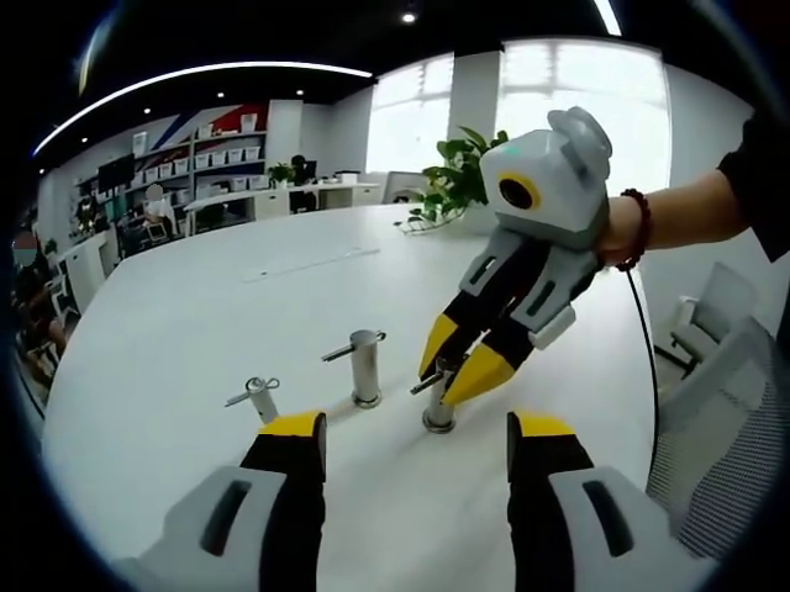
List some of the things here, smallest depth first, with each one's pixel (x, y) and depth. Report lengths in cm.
- green potted plant: [456, 188]; 73.8 cm
- white desk: [269, 202]; 237.5 cm
- green potted plant: [282, 173]; 276.2 cm
- white storage bin: [219, 157]; 324.7 cm
- white storage bin: [248, 122]; 338.4 cm
- white storage bin: [235, 156]; 347.9 cm
- white storage bin: [251, 154]; 368.8 cm
- white storage bin: [238, 184]; 373.1 cm
- white storage bin: [256, 181]; 389.5 cm

